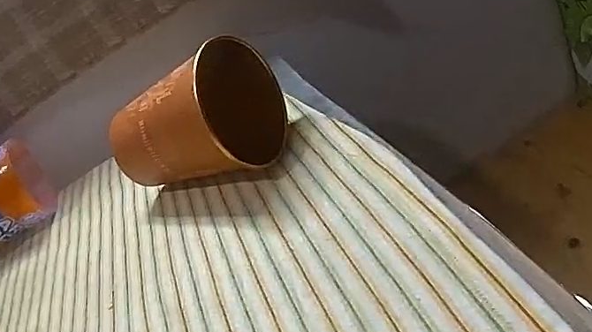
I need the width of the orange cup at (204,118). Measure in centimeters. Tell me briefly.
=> Probably around 6 cm.
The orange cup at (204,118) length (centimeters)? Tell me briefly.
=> Around 10 cm long.
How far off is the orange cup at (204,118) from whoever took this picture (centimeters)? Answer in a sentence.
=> It's about 25 cm away.
